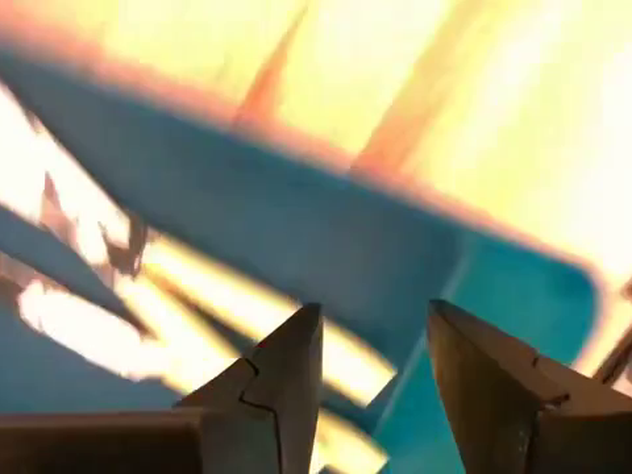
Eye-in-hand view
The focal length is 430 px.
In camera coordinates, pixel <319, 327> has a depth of 9.2 centimetres.
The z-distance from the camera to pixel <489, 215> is 19.6 centimetres.
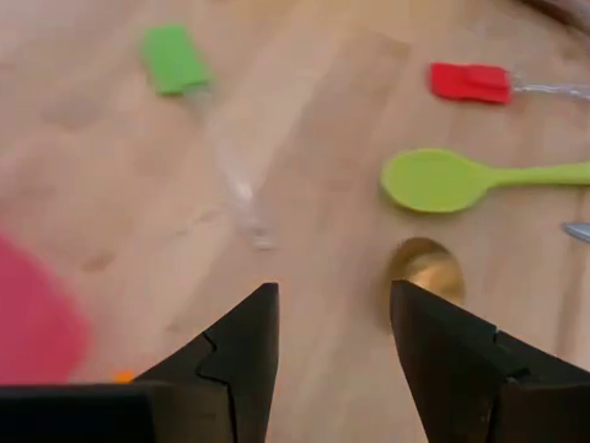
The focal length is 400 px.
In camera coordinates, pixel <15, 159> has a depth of 22.3 centimetres.
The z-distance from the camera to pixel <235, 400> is 6.1 centimetres.
